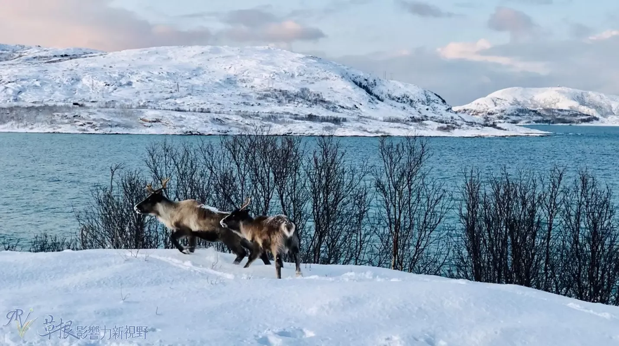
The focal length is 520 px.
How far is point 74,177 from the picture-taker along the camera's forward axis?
2359 inches

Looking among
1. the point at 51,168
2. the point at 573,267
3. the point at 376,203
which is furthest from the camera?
the point at 51,168

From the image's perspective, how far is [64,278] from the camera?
8.12 meters

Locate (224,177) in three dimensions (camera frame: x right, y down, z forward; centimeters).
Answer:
(-579, 31, 3538)

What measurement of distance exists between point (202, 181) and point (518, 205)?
22062 millimetres

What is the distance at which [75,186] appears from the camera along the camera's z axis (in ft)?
174

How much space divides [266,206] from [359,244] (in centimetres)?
710

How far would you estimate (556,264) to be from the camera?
105ft

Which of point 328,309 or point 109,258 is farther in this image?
point 109,258

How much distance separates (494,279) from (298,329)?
2757 centimetres

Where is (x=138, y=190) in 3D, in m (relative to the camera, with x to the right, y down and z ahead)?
(-11.13, 1.14, 34.06)

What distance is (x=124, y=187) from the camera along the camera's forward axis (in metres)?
32.9

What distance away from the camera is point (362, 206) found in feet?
127

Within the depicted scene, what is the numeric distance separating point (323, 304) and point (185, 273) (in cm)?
305

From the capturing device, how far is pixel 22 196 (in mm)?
46656

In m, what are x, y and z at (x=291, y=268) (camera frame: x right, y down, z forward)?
(-0.39, 2.05, 11.21)

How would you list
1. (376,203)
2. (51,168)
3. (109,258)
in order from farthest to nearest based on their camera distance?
(51,168) → (376,203) → (109,258)

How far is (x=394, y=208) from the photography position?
32938 millimetres

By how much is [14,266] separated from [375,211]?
37616mm

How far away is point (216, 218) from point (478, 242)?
24.3m

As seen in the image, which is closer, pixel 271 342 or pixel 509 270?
pixel 271 342

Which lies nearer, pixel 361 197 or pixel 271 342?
pixel 271 342

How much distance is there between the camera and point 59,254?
31.7ft
